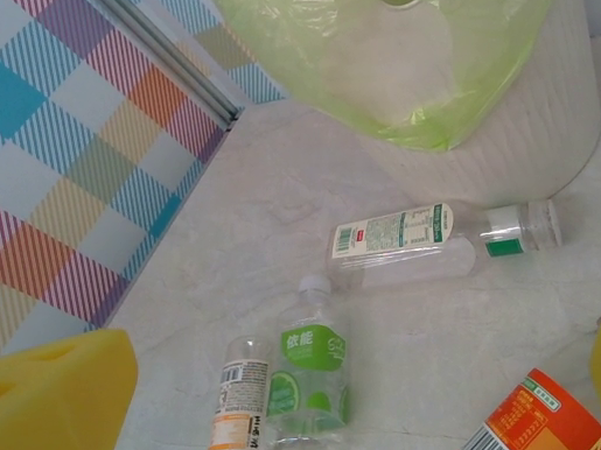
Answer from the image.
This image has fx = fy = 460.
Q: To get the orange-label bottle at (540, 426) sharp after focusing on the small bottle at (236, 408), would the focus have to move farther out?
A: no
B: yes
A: A
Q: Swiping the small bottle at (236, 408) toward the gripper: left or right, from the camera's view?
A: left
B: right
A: B
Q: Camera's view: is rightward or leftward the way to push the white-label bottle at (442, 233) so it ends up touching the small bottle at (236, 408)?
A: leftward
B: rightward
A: A
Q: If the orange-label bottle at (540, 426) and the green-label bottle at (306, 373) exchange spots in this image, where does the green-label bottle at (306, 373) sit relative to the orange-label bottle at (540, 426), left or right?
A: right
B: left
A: A
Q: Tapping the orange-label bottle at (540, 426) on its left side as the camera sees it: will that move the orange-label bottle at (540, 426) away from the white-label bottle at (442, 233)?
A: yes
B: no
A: A
